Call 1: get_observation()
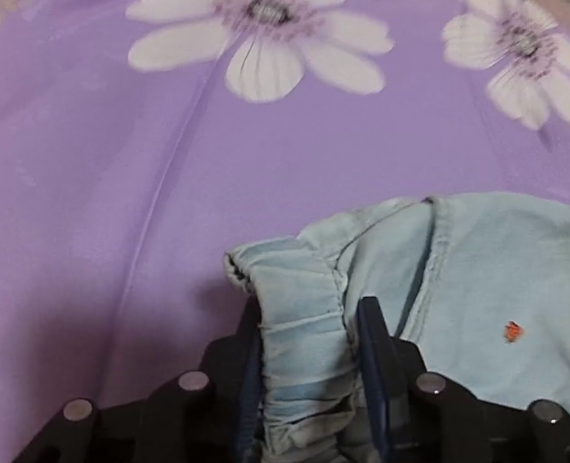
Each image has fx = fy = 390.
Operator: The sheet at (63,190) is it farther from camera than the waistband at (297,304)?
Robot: Yes.
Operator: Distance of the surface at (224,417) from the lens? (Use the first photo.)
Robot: 0.073 m.
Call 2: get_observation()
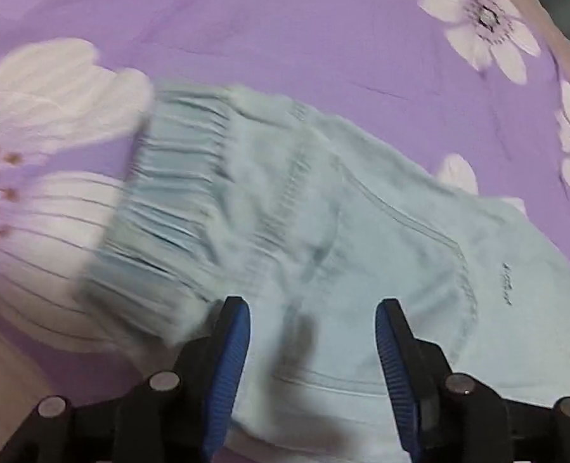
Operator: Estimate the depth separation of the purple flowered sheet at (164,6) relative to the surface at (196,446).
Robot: 0.157 m.
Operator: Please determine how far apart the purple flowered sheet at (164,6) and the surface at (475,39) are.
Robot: 0.469 m.
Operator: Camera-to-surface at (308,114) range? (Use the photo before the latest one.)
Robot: 0.245 m.
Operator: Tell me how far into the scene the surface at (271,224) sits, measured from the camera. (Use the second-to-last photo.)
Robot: 0.190 m.
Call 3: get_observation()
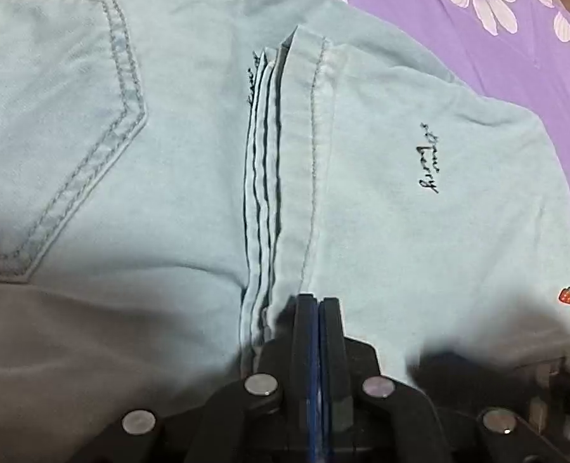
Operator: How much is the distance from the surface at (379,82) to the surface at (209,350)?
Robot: 0.140 m.
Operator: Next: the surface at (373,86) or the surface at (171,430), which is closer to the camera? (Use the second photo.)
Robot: The surface at (171,430).
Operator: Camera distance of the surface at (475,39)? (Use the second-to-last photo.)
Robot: 0.480 m.
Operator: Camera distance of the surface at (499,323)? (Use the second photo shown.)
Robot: 0.232 m.
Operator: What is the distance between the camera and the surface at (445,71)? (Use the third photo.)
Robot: 0.195 m.
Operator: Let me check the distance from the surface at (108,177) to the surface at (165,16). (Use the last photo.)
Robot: 0.071 m.
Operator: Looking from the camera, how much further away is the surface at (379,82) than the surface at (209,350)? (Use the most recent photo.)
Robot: 0.070 m.
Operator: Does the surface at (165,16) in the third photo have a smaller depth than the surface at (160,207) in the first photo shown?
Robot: Yes.
